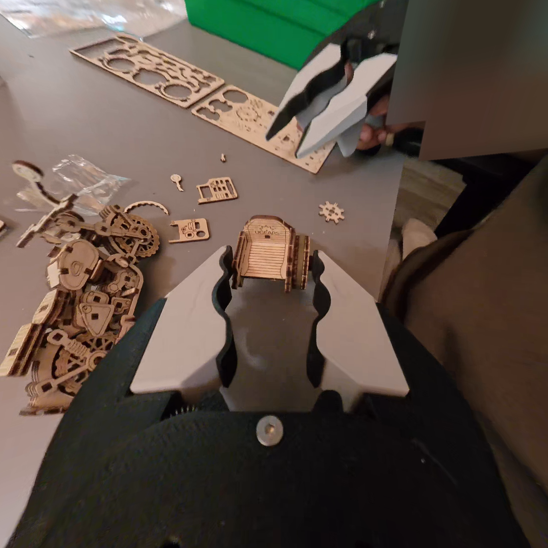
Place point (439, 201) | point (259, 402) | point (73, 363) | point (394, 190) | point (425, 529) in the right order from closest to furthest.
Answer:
point (425, 529), point (73, 363), point (259, 402), point (394, 190), point (439, 201)

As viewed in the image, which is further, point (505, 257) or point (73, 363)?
point (505, 257)

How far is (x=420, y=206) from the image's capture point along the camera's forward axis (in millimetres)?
1432

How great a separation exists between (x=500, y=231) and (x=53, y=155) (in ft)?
1.297

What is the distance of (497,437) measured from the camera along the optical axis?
14.0cm

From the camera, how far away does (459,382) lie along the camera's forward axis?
0.524 feet

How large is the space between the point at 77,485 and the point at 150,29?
537 mm

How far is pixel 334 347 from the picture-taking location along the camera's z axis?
0.073 meters

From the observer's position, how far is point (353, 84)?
18.4 centimetres

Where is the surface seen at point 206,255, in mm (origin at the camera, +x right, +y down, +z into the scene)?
(-56, -16, 191)

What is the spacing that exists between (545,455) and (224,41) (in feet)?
1.927

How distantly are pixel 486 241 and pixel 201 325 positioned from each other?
0.794ft

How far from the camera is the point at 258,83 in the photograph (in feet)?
1.101

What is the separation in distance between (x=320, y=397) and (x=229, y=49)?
1.660ft

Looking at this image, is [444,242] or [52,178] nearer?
[52,178]

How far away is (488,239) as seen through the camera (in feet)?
0.646

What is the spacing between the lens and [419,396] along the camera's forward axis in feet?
0.199

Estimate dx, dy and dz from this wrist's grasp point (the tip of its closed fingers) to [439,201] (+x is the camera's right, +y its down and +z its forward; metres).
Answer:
(1.078, -0.457, 1.344)

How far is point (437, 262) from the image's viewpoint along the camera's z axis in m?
0.225

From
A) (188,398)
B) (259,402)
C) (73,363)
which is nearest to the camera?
(188,398)

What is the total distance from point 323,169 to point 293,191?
58mm

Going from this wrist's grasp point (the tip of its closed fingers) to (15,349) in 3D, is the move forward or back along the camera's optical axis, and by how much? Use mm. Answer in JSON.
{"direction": "back", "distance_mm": 48}

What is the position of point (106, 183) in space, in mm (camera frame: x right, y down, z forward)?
(-146, -78, 200)

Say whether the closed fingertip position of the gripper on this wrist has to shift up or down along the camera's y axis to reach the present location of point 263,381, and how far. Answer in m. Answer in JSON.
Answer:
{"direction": "down", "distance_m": 0.087}

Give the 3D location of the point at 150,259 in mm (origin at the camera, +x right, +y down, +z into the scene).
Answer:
(-97, -11, 180)

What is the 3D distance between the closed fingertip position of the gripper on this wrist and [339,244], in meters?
0.095

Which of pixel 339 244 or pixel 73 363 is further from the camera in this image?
pixel 339 244
